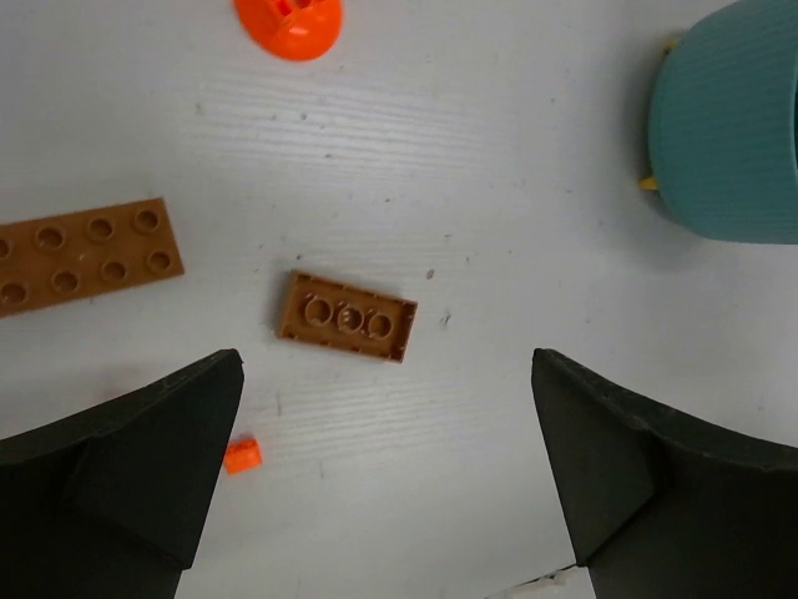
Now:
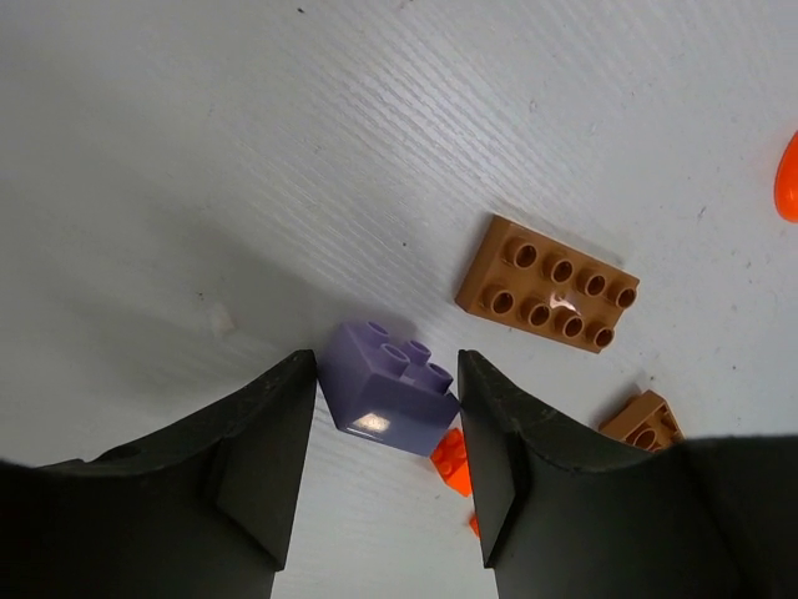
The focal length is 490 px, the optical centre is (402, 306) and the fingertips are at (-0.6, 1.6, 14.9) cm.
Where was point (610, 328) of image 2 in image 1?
[161, 250]
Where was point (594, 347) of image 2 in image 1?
[161, 273]
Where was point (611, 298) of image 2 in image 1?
[133, 227]
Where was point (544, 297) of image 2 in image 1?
[55, 266]
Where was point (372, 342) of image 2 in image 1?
out of view
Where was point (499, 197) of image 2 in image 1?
out of view
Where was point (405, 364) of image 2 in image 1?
out of view
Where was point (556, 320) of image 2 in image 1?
[95, 274]
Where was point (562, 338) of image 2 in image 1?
[115, 285]
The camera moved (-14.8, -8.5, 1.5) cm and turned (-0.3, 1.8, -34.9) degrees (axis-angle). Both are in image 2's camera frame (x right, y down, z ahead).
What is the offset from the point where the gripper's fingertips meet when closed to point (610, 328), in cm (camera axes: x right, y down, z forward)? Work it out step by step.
In image 1: (161, 250)
Lens distortion: small
Without the rotation = (161, 250) rotated by (0.3, -1.8, 34.9) degrees = (220, 112)
Shift in x = 220 - 610 = -390 px
Pixels from centre = 220 - 402 = -182 px
Depth = (focal length · move right - pixels from centre · move ahead) / shift = (490 · (-14.8) - (-182) · 1.5) / (-390) = (-7252 - (-273)) / (-390) = -6979 / (-390) = 17.9 cm
Right of the camera = (x - centre x) · depth / focal length = (610 - 402) · 17.9 / 490 = 7.6 cm
Down from the camera = (y - centre y) · depth / focal length = (328 - 306) · 17.9 / 490 = 0.8 cm
Offset = (right, down, depth) - fingertips = (7.6, 0.8, 17.9) - (-0.6, 1.6, 14.9) = (8.2, -0.8, 3.0) cm
Between the fingers? no
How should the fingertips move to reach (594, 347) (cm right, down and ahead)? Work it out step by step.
In image 1: (161, 273)
Lens distortion: small
Without the rotation = (161, 273) rotated by (0.3, -1.8, 34.9) degrees = (207, 131)
Shift in x = 207 - 594 = -387 px
Pixels from centre = 207 - 402 = -195 px
Depth = (focal length · move right - pixels from centre · move ahead) / shift = (490 · (-14.8) - (-195) · 1.5) / (-387) = (-7252 - (-292.5)) / (-387) = -6959.5 / (-387) = 18.0 cm
Right of the camera = (x - centre x) · depth / focal length = (594 - 402) · 18.0 / 490 = 7.1 cm
Down from the camera = (y - centre y) · depth / focal length = (347 - 306) · 18.0 / 490 = 1.5 cm
Offset = (right, down, depth) - fingertips = (7.1, 1.5, 18.0) - (-0.6, 1.6, 14.9) = (7.7, -0.1, 3.1) cm
Between the fingers? no
